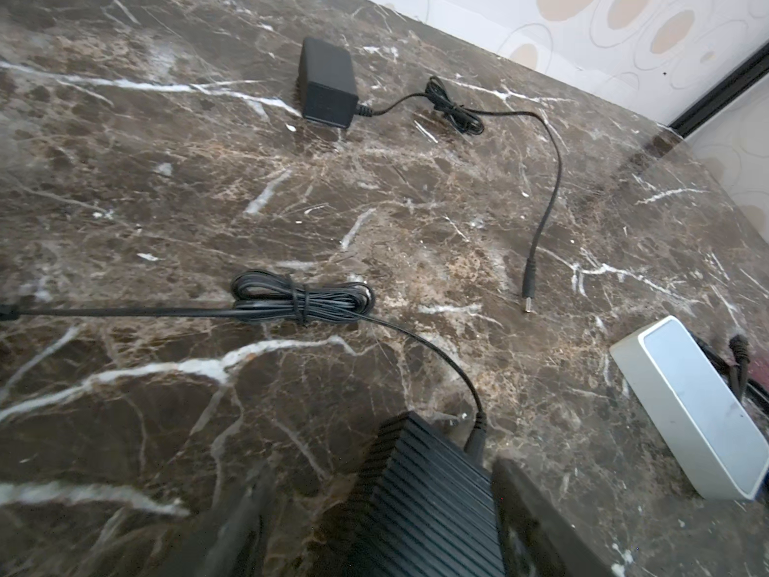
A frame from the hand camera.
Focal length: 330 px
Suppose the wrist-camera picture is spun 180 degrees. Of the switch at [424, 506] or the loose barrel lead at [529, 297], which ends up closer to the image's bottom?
the loose barrel lead
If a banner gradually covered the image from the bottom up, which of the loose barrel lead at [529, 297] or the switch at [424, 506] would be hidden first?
the switch
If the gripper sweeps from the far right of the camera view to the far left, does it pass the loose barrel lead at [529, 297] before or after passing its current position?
before
